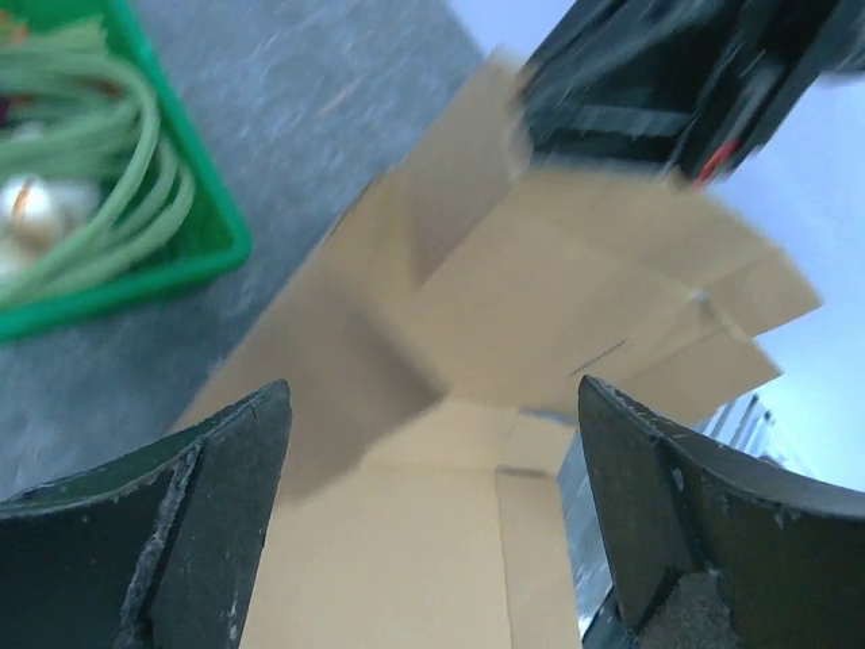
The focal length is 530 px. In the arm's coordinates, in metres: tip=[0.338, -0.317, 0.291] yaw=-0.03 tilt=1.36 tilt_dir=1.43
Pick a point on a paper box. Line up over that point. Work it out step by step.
Paper box: pixel (415, 533)
Going straight down, the gripper lands at: (248, 511)
Offset right in the picture ≈ 0.129 m
Offset up in the picture ≈ -0.008 m
Picture right, in the arm's axes = (cos(yaw), sin(yaw)) = (cos(-0.03), sin(-0.03)) = (1.000, -0.030)
Picture up, in the arm's axes = (-sin(yaw), cos(yaw)) = (0.030, 1.000)
Move = offset right * picture right + offset up * picture up = 0.129 * (1.000, -0.030) + (-0.008) * (0.030, 1.000) = (0.129, -0.012) m
Target = tip + move = (0.338, -0.317) + (0.129, -0.012) = (0.467, -0.329) m
Distance to move = sqrt(0.129^2 + (-0.012)^2) = 0.130 m
Lined up before moving (within 0.02 m)? 0.130 >= 0.02, so no
